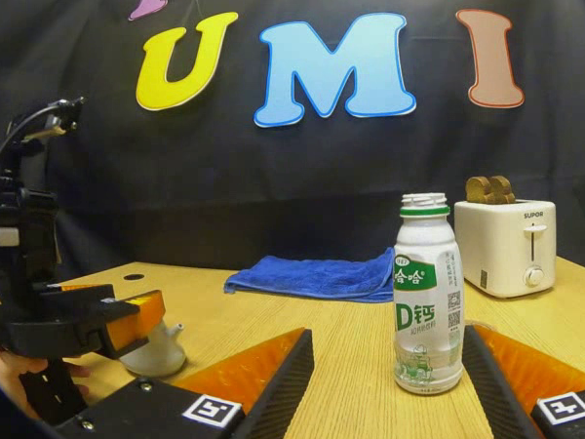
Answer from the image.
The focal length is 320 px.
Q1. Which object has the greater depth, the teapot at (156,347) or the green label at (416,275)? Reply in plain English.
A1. Looks like the teapot.

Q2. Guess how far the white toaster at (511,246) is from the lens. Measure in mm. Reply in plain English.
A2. 356 millimeters or so.

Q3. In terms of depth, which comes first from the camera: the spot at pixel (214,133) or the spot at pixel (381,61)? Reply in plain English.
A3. Pretty sure it's the spot at pixel (381,61).

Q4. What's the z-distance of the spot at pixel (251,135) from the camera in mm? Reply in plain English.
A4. It's 689 millimeters away.

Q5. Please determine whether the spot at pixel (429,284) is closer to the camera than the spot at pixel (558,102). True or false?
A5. true

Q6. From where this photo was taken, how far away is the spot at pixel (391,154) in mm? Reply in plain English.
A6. 602 millimeters from the camera.

